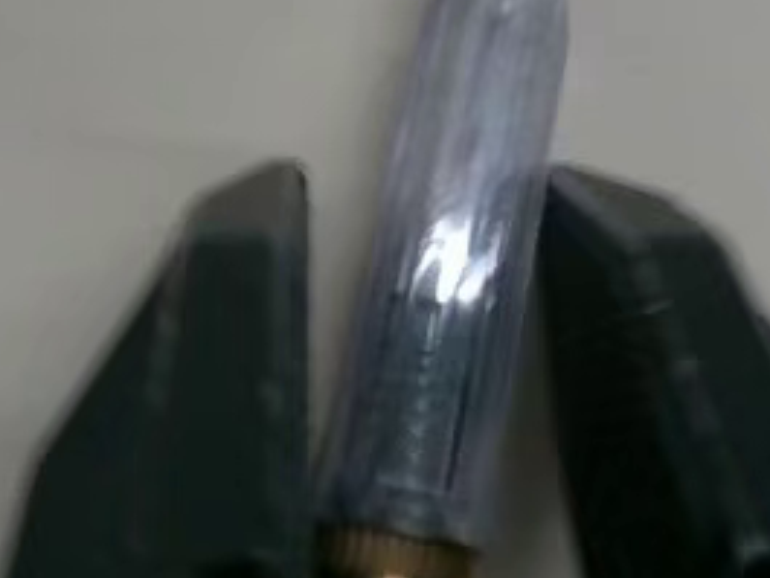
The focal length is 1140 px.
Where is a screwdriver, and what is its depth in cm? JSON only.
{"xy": [440, 315], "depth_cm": 9.1}
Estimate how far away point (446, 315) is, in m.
0.09
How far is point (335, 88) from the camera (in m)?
0.10
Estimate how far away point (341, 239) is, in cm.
9.8
